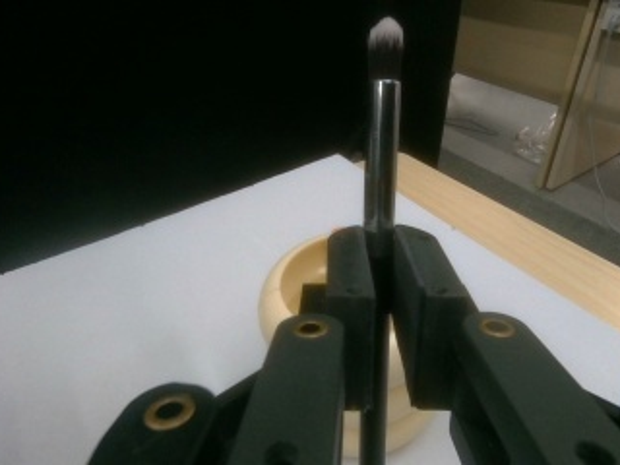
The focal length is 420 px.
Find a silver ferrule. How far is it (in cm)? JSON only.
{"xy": [386, 90], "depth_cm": 8.2}
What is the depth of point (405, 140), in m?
1.477
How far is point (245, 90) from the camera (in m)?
0.826
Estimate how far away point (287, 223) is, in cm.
42.7
